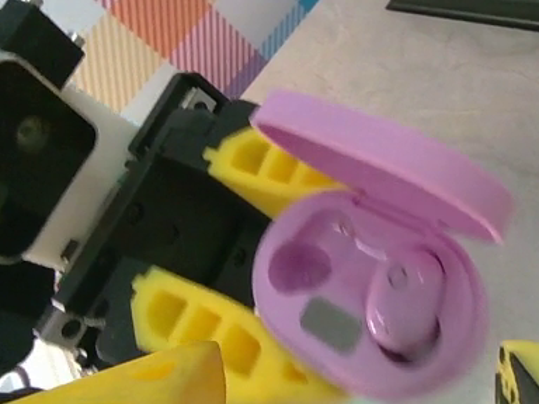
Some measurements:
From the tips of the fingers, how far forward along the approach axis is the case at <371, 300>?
About 2.4 centimetres, forward only.
